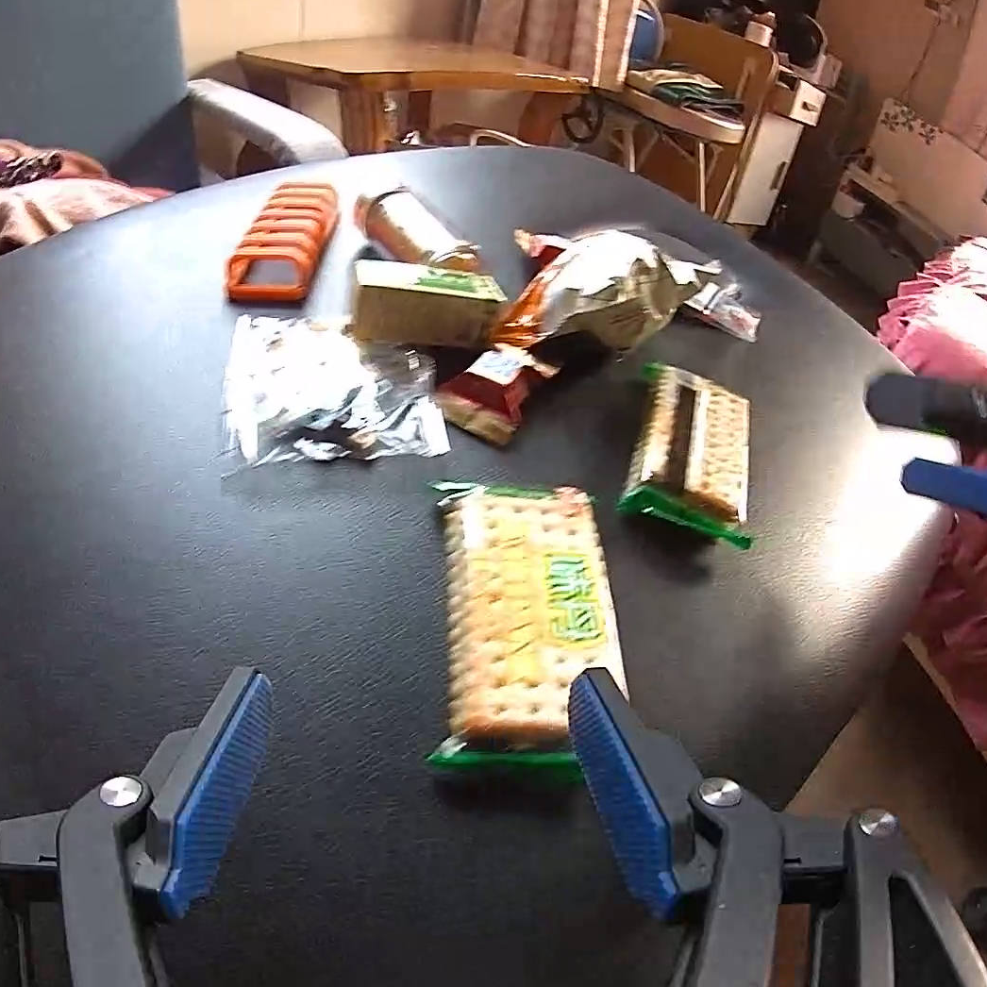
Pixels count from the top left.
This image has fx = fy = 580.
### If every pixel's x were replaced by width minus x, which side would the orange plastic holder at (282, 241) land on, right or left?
right

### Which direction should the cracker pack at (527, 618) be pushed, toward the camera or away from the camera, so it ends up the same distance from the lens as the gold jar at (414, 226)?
away from the camera

